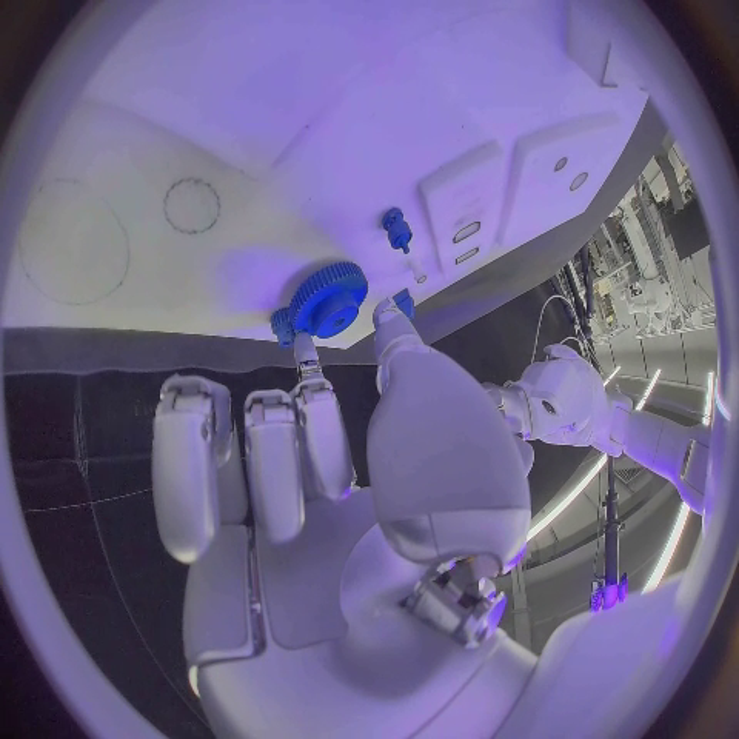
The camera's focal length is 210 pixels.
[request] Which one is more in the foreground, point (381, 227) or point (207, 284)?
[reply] Point (207, 284).
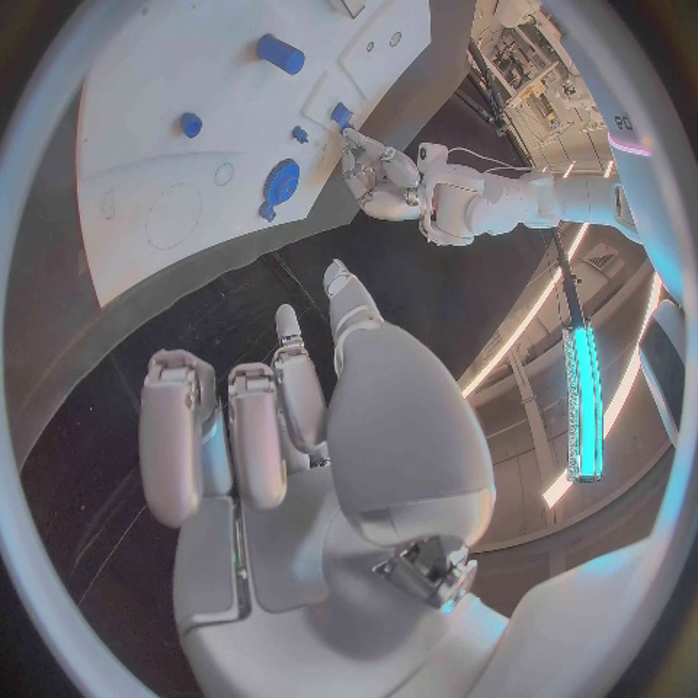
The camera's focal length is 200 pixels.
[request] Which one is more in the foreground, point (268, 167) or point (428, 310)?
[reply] Point (268, 167).
